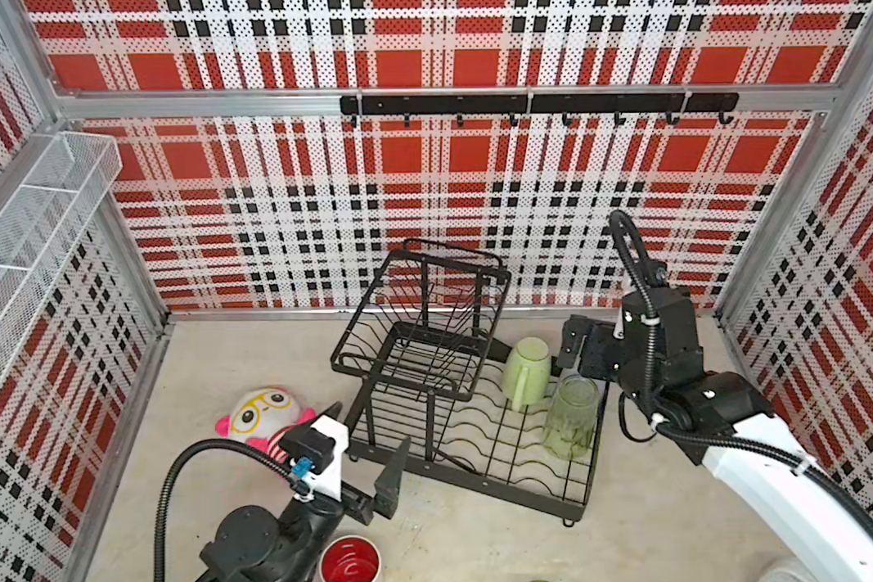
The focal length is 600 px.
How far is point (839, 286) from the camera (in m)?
0.94
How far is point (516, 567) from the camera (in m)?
0.90
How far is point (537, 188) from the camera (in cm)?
107.0
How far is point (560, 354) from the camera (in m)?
0.73
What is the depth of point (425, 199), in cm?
109.0
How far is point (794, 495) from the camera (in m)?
0.47
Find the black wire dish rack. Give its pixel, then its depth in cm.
(429, 400), 82.3 cm
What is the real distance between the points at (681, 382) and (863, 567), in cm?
20.4
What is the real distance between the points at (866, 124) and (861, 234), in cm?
16.2
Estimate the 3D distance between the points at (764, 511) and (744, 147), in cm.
73.3
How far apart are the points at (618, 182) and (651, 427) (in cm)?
63.4
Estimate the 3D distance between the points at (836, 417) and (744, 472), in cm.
60.6
